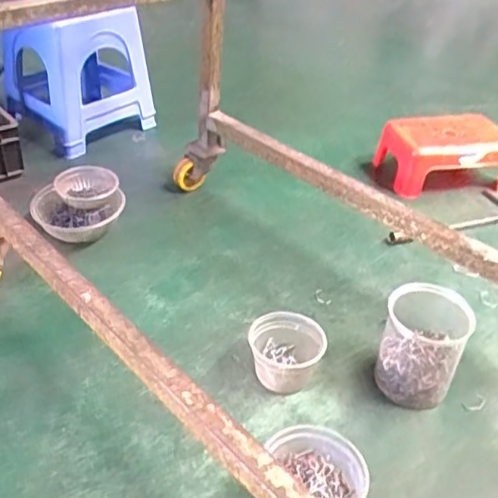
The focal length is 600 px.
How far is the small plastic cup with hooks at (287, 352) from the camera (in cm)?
84.1
